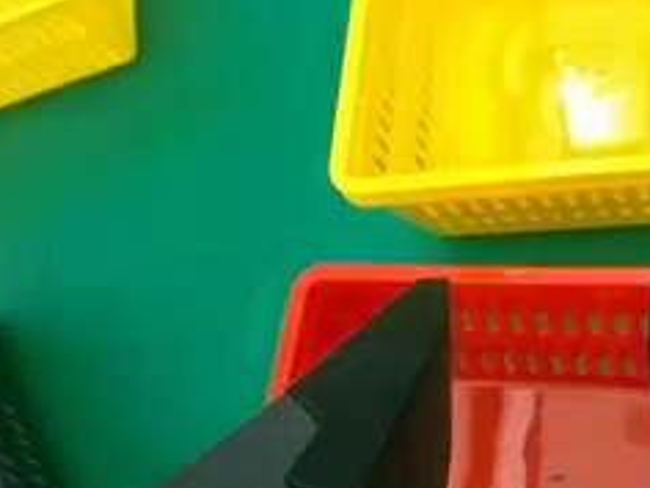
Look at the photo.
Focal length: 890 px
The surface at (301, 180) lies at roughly 35 cm from the camera.
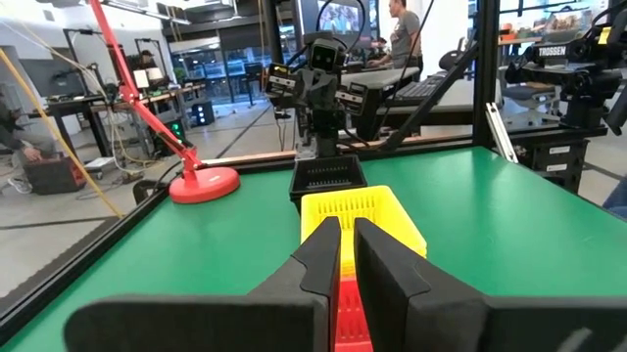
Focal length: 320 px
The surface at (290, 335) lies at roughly 4 cm from the camera.
